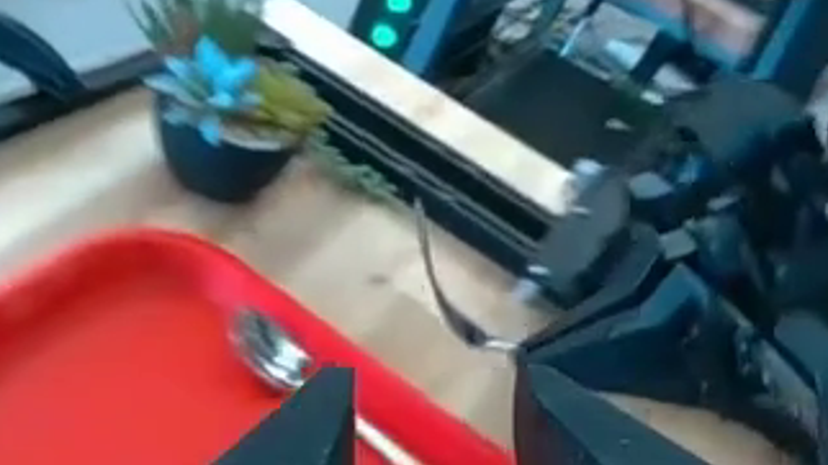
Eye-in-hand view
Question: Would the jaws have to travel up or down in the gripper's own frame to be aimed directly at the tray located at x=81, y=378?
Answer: down

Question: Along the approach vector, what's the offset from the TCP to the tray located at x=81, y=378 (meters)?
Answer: 0.266

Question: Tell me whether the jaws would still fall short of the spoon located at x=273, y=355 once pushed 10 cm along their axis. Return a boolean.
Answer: True

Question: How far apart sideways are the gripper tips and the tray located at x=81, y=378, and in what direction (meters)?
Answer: 0.152 to the left

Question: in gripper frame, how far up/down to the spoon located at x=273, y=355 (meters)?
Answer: 0.146 down

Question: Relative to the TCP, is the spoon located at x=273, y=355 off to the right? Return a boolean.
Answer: False

